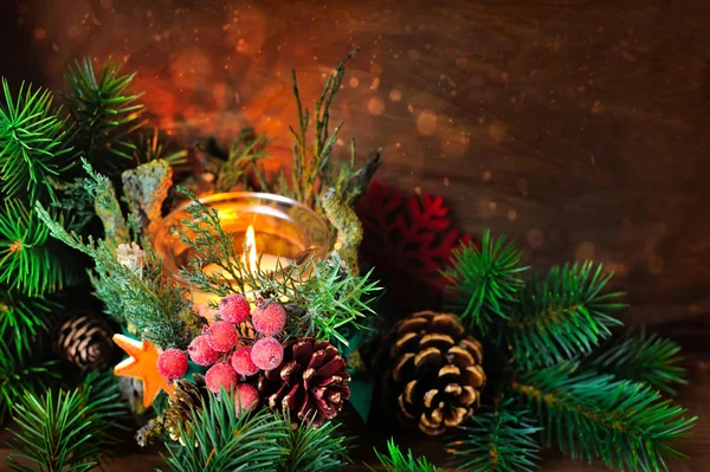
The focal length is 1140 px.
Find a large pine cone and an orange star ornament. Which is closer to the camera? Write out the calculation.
Large pine cone: pixel (433, 372), depth ≈ 53.8 cm
Orange star ornament: pixel (142, 367), depth ≈ 48.3 cm
Depths: 48.3 < 53.8
Answer: orange star ornament
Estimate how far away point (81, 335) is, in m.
0.550
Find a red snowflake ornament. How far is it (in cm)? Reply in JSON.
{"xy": [407, 241], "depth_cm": 59.0}
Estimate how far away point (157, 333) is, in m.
0.465
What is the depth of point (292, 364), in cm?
44.5
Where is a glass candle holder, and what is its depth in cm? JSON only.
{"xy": [236, 218], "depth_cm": 55.0}
